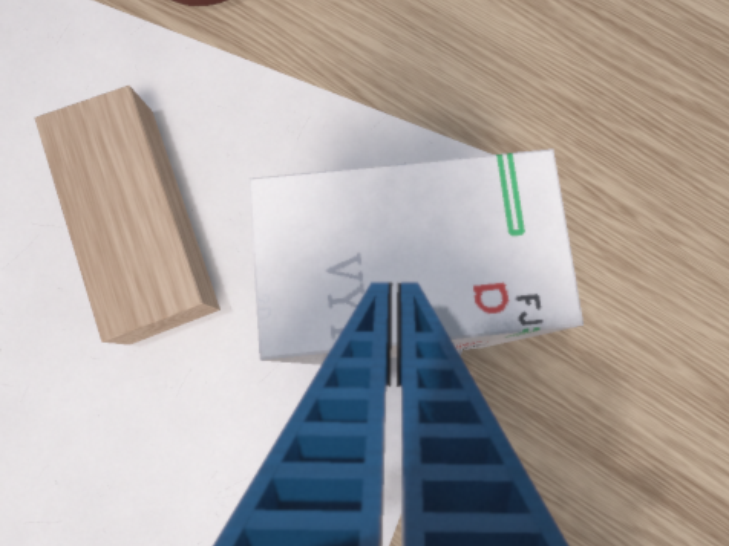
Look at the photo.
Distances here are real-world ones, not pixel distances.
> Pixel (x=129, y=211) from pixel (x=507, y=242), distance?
20.3 centimeters
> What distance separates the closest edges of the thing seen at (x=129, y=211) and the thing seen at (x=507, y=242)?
5.1 centimeters
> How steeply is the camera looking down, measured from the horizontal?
80 degrees
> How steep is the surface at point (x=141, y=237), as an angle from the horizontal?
0 degrees
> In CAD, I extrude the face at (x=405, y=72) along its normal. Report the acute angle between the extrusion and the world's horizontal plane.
90 degrees
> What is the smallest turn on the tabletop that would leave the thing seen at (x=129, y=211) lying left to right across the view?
69 degrees
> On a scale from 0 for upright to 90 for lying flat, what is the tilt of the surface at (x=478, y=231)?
90 degrees
